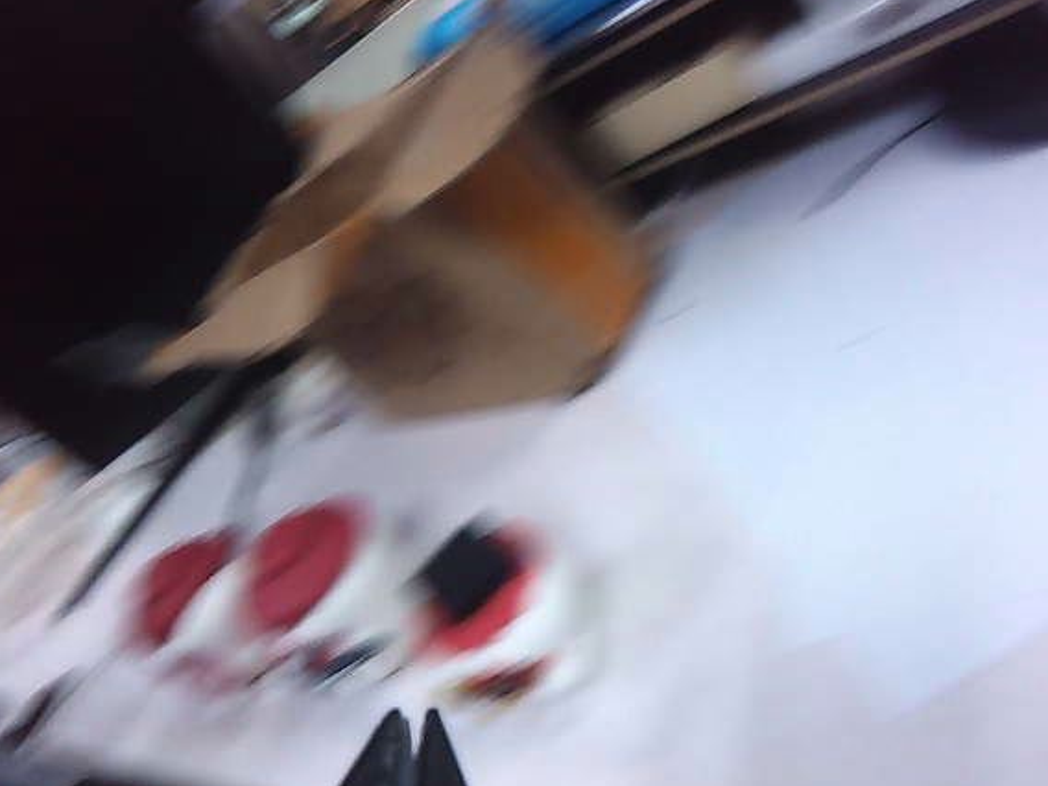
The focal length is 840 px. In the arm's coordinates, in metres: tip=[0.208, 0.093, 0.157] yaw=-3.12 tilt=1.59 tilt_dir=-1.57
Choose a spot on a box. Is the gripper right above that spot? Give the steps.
Box: pixel (436, 250)
Going straight down, the gripper lands: below the image
Error right in the image: about -0.047 m
Error up in the image: about 0.286 m
Image right, in the arm's axes = (cos(yaw), sin(yaw)) = (cos(-3.12), sin(-3.12)) = (-1.000, -0.022)
Image up, in the arm's axes = (-sin(yaw), cos(yaw)) = (0.022, -1.000)
Move = error right * image right + error up * image up = -0.047 * (-1.000, -0.022) + 0.286 * (0.022, -1.000) = (0.053, -0.285) m
Target = tip + move = (0.208, 0.093) + (0.053, -0.285) = (0.261, -0.192) m
Length of the move = sqrt(0.053^2 + (-0.285)^2) = 0.290 m
Lined up (within 0.02 m)? 0.290 >= 0.02, so no
